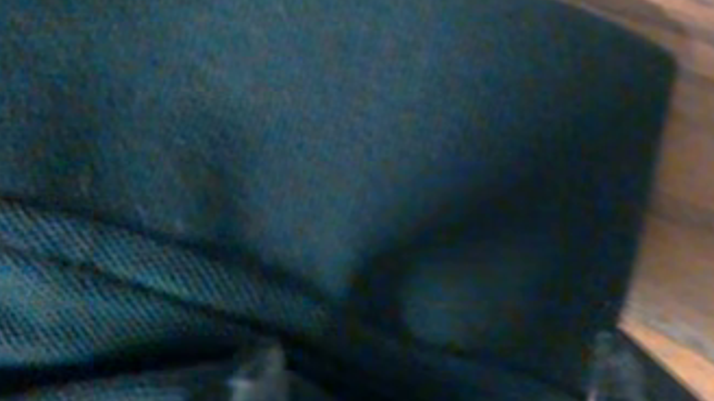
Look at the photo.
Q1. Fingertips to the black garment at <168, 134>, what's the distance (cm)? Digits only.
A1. 6.0

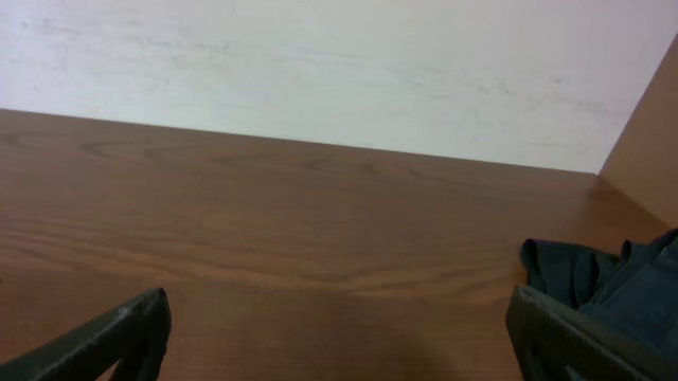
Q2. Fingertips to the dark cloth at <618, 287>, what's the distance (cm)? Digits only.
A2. 34.7

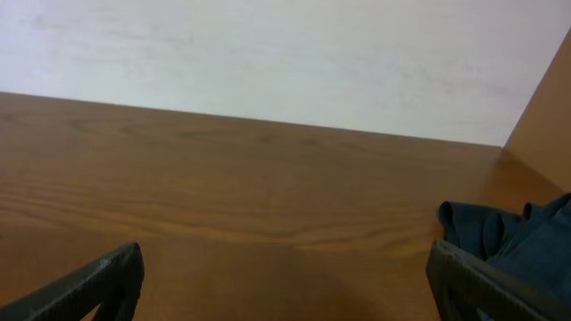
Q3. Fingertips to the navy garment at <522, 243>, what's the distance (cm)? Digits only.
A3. 34.3

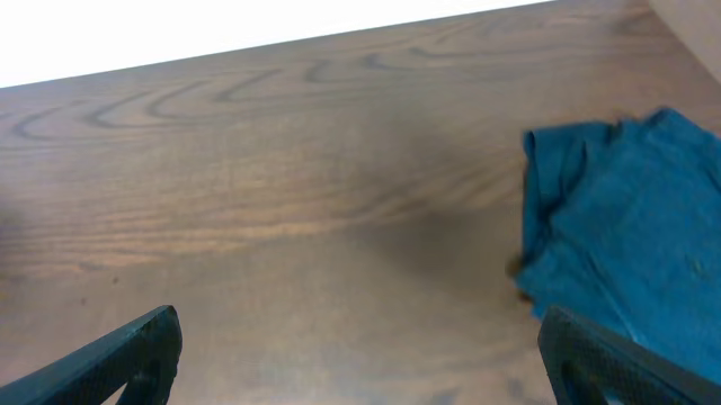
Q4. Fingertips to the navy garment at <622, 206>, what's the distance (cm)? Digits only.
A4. 38.4

